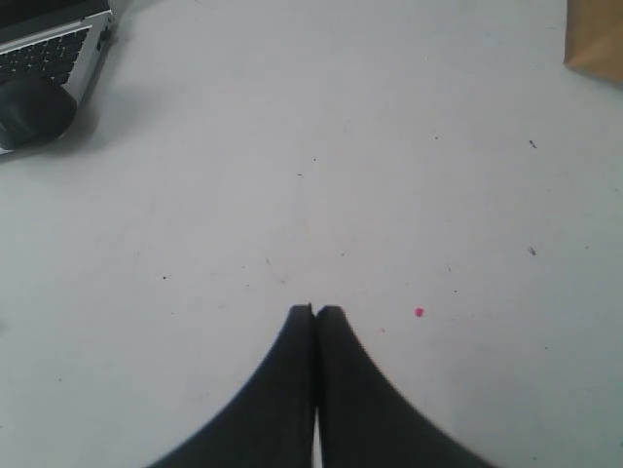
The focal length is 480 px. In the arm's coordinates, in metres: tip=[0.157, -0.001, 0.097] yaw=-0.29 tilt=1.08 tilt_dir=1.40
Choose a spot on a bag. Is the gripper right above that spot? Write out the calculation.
Bag: at (594, 53)
Spot straight below the gripper: (371, 455)
Error right in the image ≈ 0.156 m
Error up in the image ≈ 0.209 m
Image right, in the arm's axes = (cos(yaw), sin(yaw)) = (cos(-0.29), sin(-0.29)) = (0.958, -0.286)
Image up, in the arm's axes = (-sin(yaw), cos(yaw)) = (0.286, 0.958)
Move = error right * image right + error up * image up = 0.156 * (0.958, -0.286) + 0.209 * (0.286, 0.958) = (0.209, 0.156) m
New position = tip + move = (0.157, -0.001) + (0.209, 0.156) = (0.366, 0.155) m
Length of the move = sqrt(0.209^2 + 0.156^2) = 0.261 m
Lined up (within 0.02 m)? 0.261 >= 0.02, so no
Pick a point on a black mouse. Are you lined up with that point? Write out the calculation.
Black mouse: at (37, 109)
Spot straight below the gripper: (371, 455)
Error right in the image ≈ -0.243 m
Error up in the image ≈ 0.262 m
Image right, in the arm's axes = (cos(yaw), sin(yaw)) = (cos(-0.29), sin(-0.29)) = (0.958, -0.286)
Image up, in the arm's axes = (-sin(yaw), cos(yaw)) = (0.286, 0.958)
Move = error right * image right + error up * image up = -0.243 * (0.958, -0.286) + 0.262 * (0.286, 0.958) = (-0.158, 0.320) m
New position = tip + move = (0.157, -0.001) + (-0.158, 0.320) = (-0.001, 0.319) m
Length of the move = sqrt((-0.158)^2 + 0.320^2) = 0.357 m
Lined up (within 0.02 m)? 0.357 >= 0.02, so no
